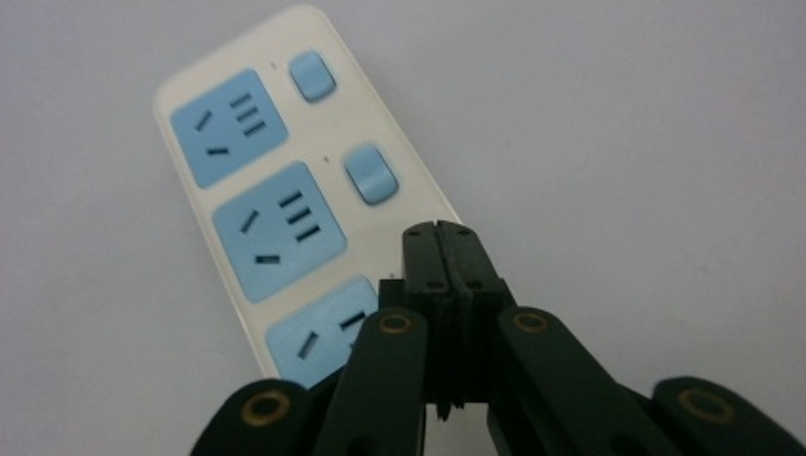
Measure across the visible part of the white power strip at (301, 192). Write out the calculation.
Actual size ~ 6.9 cm
Endpoints: (212, 250), (399, 130)
Size in pixels = sqrt((399 - 212)**2 + (250 - 130)**2) = 222 px
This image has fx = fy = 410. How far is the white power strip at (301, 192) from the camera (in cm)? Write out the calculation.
Distance from the camera = focal length * actual size / size in pixels = 410 * 6.9 / 222 = 12.7 cm
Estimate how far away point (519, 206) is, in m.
0.148
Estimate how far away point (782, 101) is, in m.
0.145
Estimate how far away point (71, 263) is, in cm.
16.8
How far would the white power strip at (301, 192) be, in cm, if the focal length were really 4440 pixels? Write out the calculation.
Distance from the camera = focal length * actual size / size in pixels = 4440 * 6.9 / 222 = 138.0 cm
